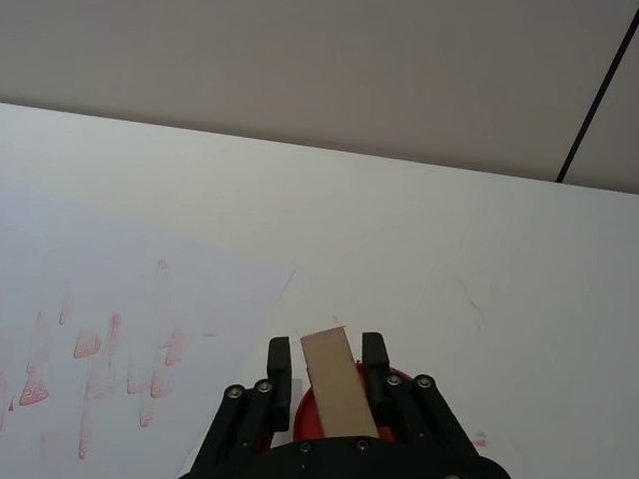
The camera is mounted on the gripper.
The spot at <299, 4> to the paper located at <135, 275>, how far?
~22.9 centimeters
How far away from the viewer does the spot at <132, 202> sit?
~29.8 centimeters
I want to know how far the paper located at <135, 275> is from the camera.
~25.2 centimeters
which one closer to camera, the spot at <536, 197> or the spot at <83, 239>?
the spot at <83, 239>
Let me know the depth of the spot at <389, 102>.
~34.5 centimeters
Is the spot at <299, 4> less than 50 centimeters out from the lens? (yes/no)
yes
